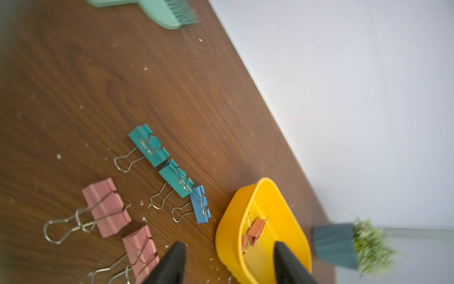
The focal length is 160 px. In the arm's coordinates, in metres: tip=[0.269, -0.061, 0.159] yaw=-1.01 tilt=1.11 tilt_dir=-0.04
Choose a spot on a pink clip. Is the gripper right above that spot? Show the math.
Pink clip: at (141, 248)
Spot straight below the gripper: (137, 233)
Gap right in the picture: about 0.006 m
Gap up in the picture: about -0.015 m
Picture right, in the arm's axes = (cos(yaw), sin(yaw)) = (cos(-1.01), sin(-1.01)) = (0.532, -0.847)
Picture up, in the arm's axes = (-sin(yaw), cos(yaw)) = (0.847, 0.532)
Move = gap right * picture right + gap up * picture up = 0.006 * (0.532, -0.847) + (-0.015) * (0.847, 0.532) = (-0.010, -0.013) m
Target = tip + move = (0.269, -0.061) + (-0.010, -0.013) = (0.259, -0.074) m
Distance to move = sqrt((-0.010)^2 + (-0.013)^2) = 0.016 m
Lined up (within 0.02 m)? 0.016 < 0.02, so yes
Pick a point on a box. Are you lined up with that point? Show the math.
Box: at (233, 221)
Spot straight below the gripper: (137, 233)
Gap right in the picture: about 0.121 m
Gap up in the picture: about 0.010 m
Picture right, in the arm's axes = (cos(yaw), sin(yaw)) = (cos(-1.01), sin(-1.01)) = (0.532, -0.847)
Picture up, in the arm's axes = (-sin(yaw), cos(yaw)) = (0.847, 0.532)
Move = gap right * picture right + gap up * picture up = 0.121 * (0.532, -0.847) + 0.010 * (0.847, 0.532) = (0.073, -0.097) m
Target = tip + move = (0.269, -0.061) + (0.073, -0.097) = (0.342, -0.158) m
Distance to move = sqrt(0.073^2 + (-0.097)^2) = 0.121 m
Lined up (within 0.02 m)? 0.121 >= 0.02, so no
